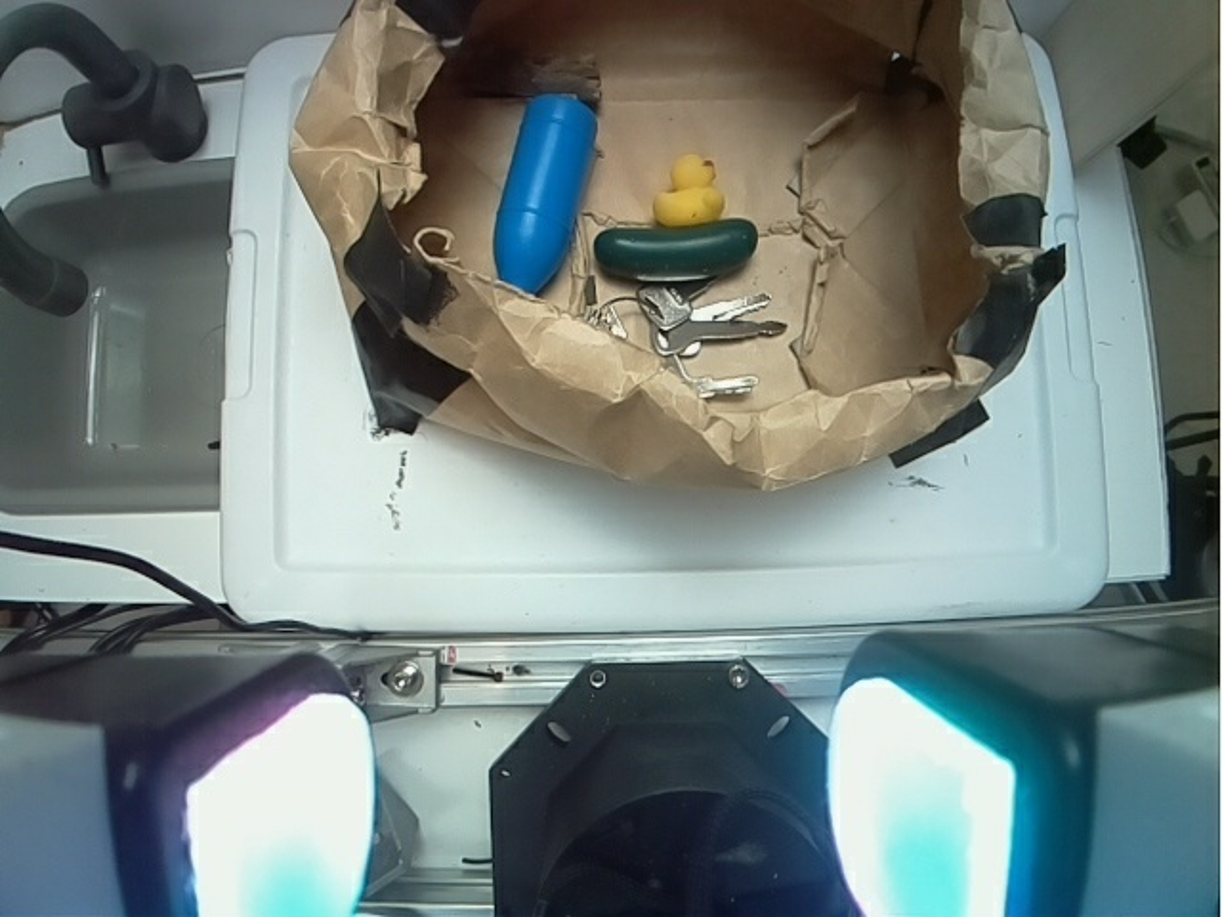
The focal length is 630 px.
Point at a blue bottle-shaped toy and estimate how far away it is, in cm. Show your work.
Position in the image: (554, 153)
Opposite edges: (507, 183), (579, 202)
Size in the image = sqrt((579 - 507)**2 + (202 - 183)**2) = 74 px
Real size ~ 3.2 cm
Depth = focal length * real size / size in the image = 630 * 3.2 / 74 = 27.2 cm
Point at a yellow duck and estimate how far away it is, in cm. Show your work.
Position in the image: (694, 205)
Opposite edges: (689, 155), (689, 226)
Size in the image = 226 - 155 = 71 px
Real size ~ 3.2 cm
Depth = focal length * real size / size in the image = 630 * 3.2 / 71 = 28.4 cm
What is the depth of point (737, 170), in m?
0.293
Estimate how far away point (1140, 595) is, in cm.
27.7
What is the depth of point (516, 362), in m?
0.183
